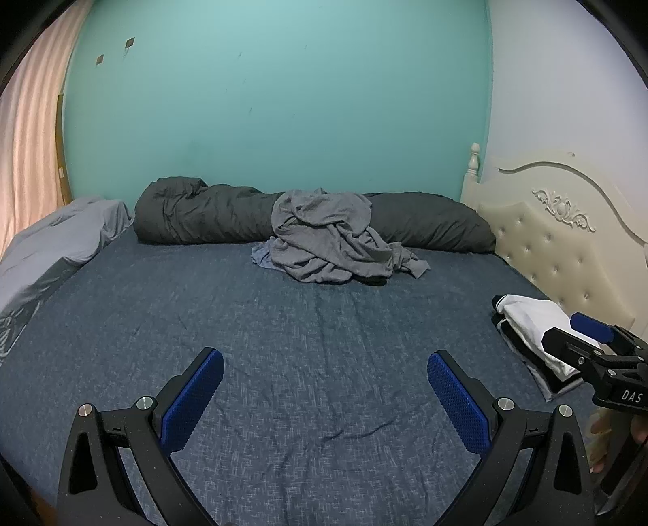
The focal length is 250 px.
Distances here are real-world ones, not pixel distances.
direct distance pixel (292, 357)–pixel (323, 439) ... 8.3 in
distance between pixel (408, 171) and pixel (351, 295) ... 36.6 in
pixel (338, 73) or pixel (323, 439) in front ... Pixel (323, 439)
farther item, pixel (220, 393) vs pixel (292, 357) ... Pixel (292, 357)
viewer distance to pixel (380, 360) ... 22.2 in
